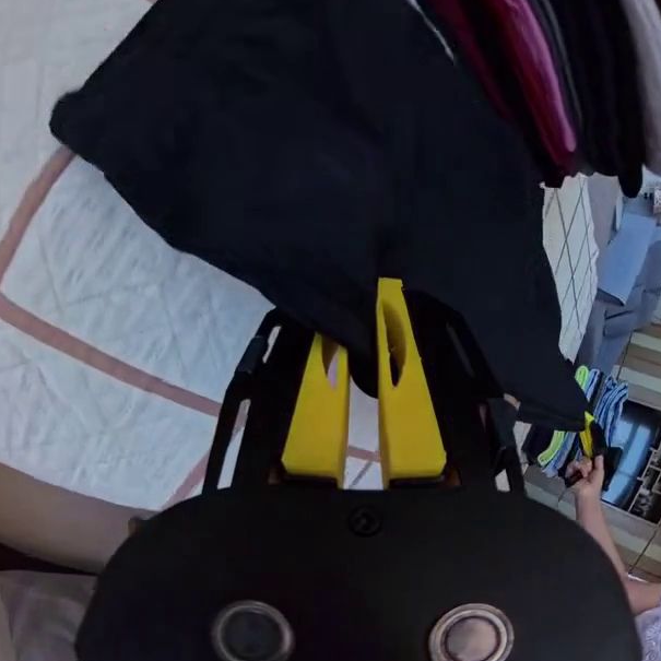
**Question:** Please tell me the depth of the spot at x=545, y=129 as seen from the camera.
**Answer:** 24.6 cm

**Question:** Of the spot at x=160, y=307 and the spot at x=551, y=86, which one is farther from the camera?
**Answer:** the spot at x=551, y=86

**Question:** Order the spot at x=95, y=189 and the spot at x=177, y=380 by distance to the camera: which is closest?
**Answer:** the spot at x=95, y=189

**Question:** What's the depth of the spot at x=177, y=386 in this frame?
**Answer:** 18.1 cm

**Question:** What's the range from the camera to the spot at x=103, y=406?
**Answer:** 15.7 cm

